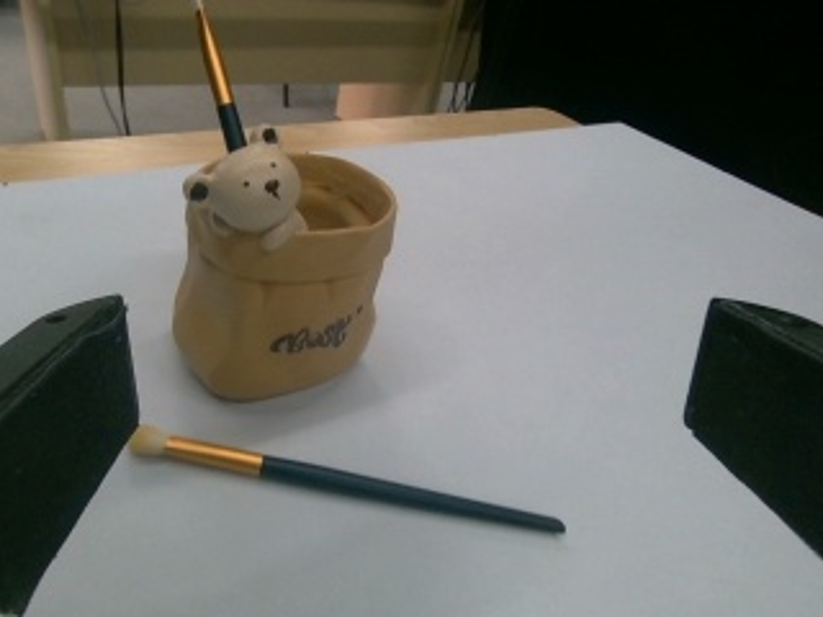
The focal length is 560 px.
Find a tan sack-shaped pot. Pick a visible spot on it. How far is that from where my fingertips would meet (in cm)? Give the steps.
Where the fingertips would meet: at (401, 318), depth ≈ 11.2 cm
Tan sack-shaped pot: at (273, 304), depth ≈ 19.5 cm
Ahead = object depth - fingertip depth = 19.5 - 11.2 = 8.3 cm
Right of the fingertips ≈ -3.7 cm
Down from the fingertips ≈ -0.3 cm
Total distance = √(ahead² + right² + down²) = √(8.3² + (-3.7)² + (-0.3)²) = 9.1 cm
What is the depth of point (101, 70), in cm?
138.0
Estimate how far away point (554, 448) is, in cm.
23.1
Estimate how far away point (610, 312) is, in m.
0.32
